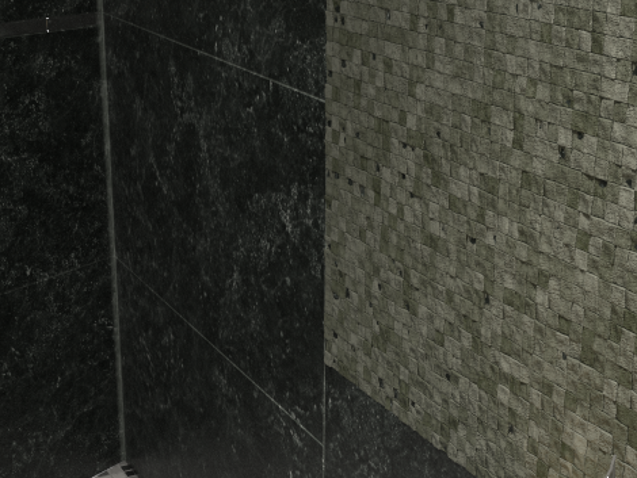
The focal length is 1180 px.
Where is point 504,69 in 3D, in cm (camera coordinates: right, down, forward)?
(21, -19, 130)

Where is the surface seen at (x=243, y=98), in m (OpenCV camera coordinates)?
(-0.12, -0.23, 1.97)

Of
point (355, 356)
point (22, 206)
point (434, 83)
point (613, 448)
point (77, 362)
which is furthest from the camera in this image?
point (77, 362)

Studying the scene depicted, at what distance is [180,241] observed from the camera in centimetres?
233

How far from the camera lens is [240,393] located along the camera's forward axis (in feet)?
7.09

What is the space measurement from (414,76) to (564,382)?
0.44 metres

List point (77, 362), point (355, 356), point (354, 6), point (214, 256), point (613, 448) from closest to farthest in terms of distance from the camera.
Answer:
1. point (613, 448)
2. point (354, 6)
3. point (355, 356)
4. point (214, 256)
5. point (77, 362)

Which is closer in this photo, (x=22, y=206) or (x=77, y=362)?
(x=22, y=206)

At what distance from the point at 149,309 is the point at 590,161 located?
154 centimetres

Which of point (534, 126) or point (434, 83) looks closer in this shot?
point (534, 126)

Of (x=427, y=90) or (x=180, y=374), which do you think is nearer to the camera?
(x=427, y=90)

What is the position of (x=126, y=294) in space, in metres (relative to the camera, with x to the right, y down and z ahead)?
(-0.43, 0.13, 2.71)

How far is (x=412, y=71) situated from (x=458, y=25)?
12 centimetres

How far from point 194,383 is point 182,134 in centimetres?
50

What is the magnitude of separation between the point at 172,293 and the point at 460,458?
1054mm

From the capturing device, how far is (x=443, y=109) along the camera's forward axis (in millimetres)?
1422

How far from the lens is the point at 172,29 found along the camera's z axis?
2.22 metres

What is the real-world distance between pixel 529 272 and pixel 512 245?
0.04m

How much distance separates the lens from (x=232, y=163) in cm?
205

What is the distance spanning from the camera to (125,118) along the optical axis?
8.33 feet

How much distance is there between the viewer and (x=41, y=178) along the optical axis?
2.54 m

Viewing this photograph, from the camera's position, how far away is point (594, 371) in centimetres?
123

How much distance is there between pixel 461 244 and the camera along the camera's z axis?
1427 millimetres
